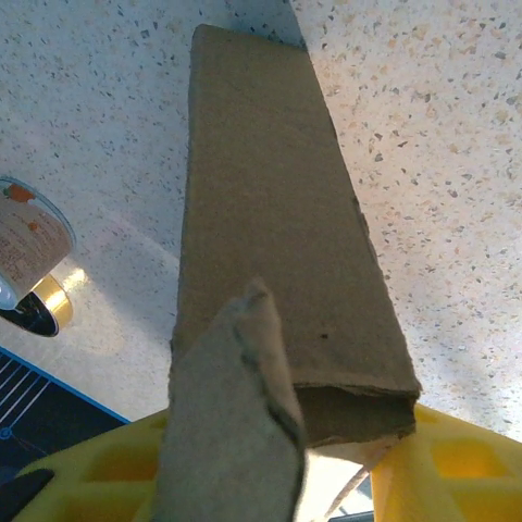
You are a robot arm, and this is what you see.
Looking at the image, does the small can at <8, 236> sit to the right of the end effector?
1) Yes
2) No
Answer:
2) No
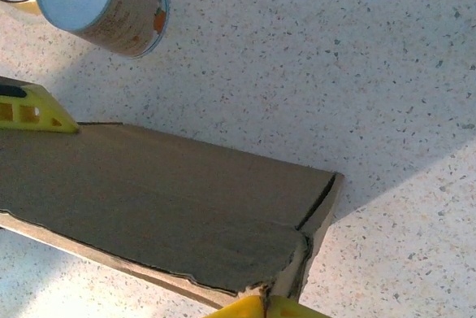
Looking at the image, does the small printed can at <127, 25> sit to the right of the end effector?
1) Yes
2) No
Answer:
2) No
